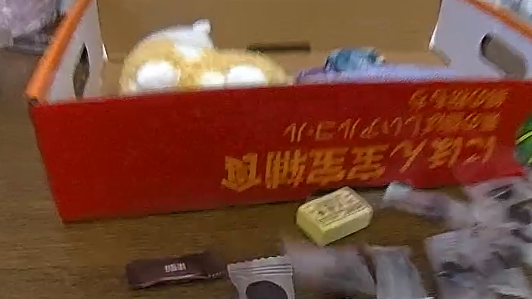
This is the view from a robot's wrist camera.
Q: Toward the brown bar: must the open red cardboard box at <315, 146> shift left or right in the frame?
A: left
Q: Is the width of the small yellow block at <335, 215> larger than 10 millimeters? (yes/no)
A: yes
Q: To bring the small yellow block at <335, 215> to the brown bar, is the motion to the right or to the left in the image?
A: left
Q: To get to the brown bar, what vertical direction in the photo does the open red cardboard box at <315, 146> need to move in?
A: down
